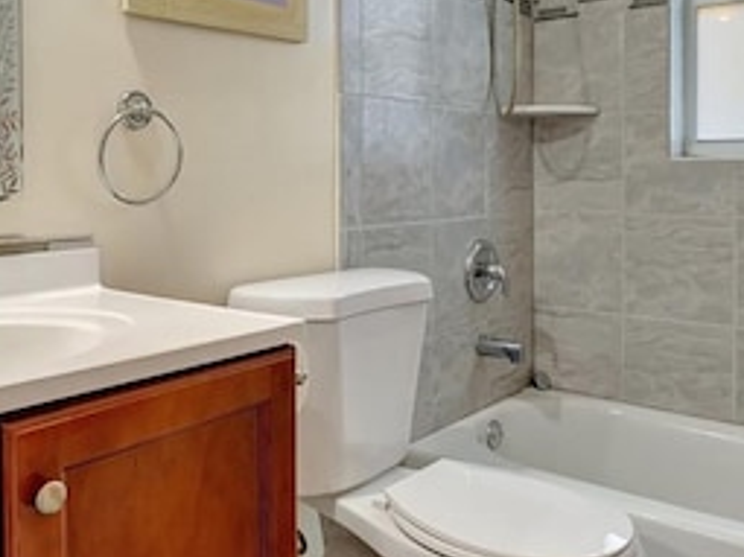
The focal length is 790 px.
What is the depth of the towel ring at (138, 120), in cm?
144.3
